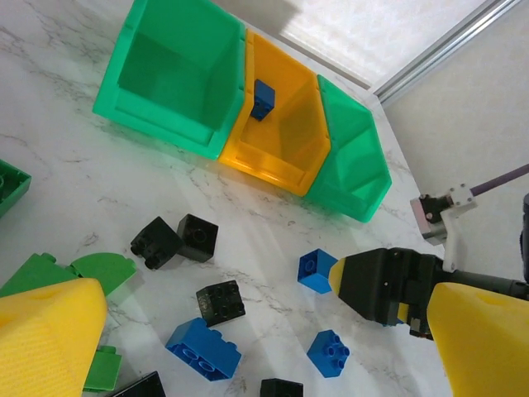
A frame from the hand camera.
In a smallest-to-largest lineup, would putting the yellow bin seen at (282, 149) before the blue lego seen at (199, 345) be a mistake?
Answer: Yes
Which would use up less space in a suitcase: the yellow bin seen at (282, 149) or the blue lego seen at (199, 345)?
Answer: The blue lego
